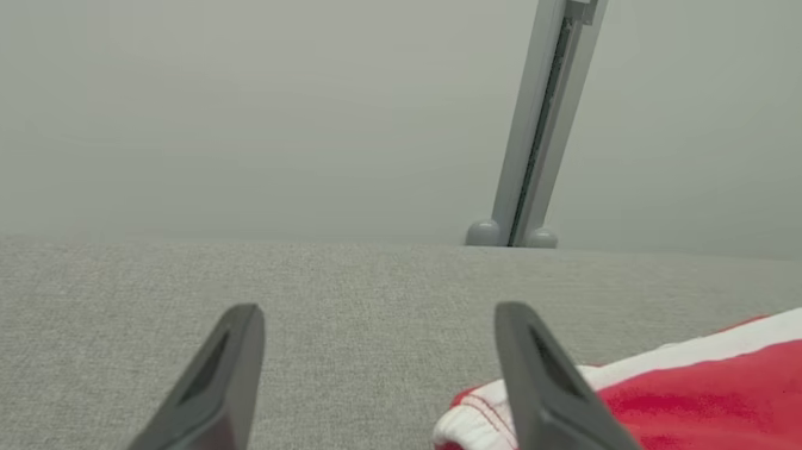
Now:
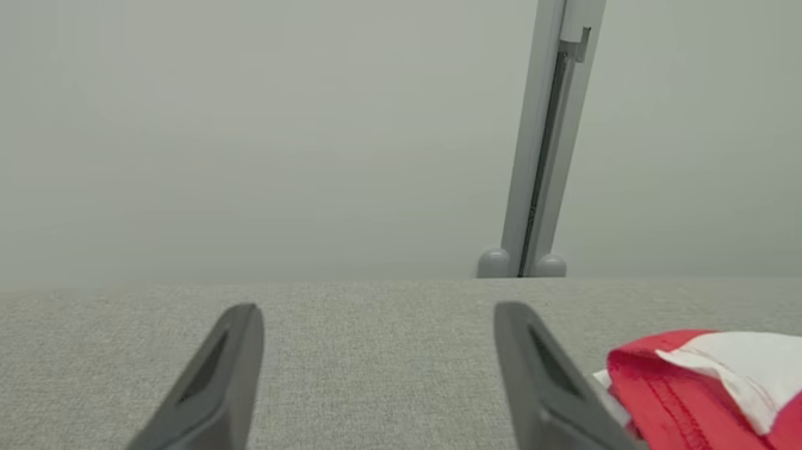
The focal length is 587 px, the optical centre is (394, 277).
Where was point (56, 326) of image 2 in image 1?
[6, 274]
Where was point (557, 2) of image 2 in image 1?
out of view
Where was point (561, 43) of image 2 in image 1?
[569, 3]
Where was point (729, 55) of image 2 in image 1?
[742, 27]
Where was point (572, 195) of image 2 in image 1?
[569, 167]
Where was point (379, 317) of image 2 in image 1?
[368, 280]
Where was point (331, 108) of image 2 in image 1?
[321, 59]
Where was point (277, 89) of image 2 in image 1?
[263, 34]
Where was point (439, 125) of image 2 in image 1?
[435, 84]
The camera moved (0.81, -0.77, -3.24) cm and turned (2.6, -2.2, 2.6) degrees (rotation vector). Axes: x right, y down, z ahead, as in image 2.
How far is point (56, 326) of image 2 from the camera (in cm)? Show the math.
Same point in image 1: (6, 274)
Lens distortion: too large to triangulate
Depth by eye ~ 34.4 cm
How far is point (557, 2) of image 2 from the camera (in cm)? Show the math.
Same point in image 1: out of view, so can't triangulate
Depth by eye ~ 60.6 cm
